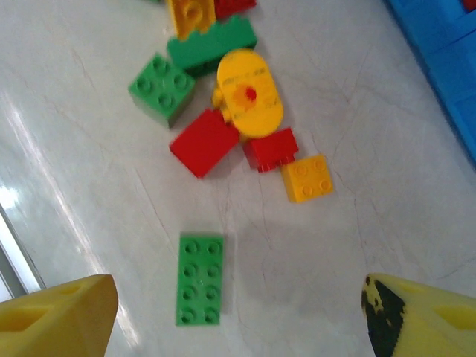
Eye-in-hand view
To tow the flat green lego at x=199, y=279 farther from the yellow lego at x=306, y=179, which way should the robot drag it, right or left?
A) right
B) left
B)
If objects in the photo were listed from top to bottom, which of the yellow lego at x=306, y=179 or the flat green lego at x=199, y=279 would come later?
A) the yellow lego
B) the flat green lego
B)
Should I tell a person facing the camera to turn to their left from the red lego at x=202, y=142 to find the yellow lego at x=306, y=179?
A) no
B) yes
B)
